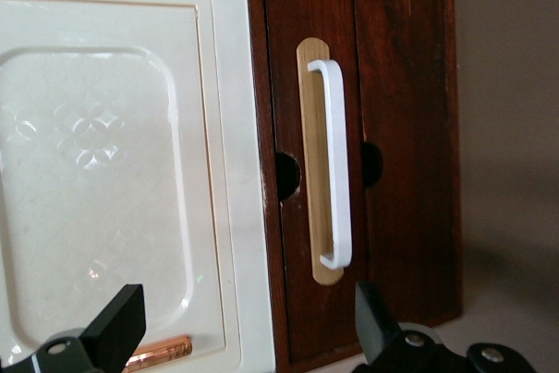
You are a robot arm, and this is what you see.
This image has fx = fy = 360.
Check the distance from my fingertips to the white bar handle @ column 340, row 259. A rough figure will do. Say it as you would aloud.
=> Thirteen centimetres.
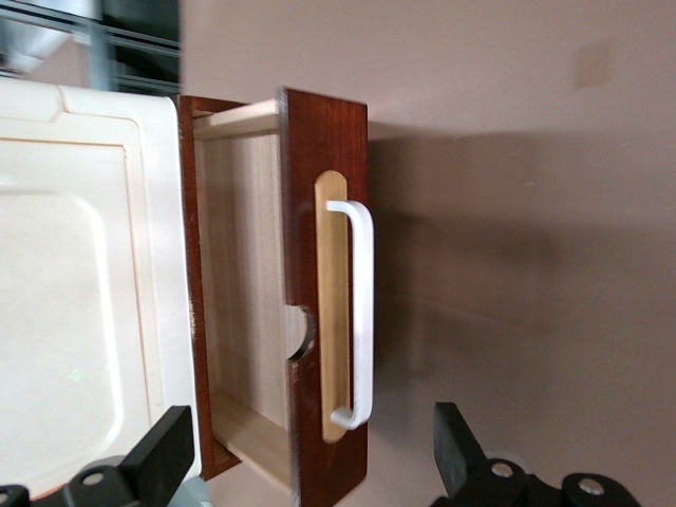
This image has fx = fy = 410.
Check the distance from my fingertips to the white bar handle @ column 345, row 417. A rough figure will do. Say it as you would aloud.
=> Fifteen centimetres.
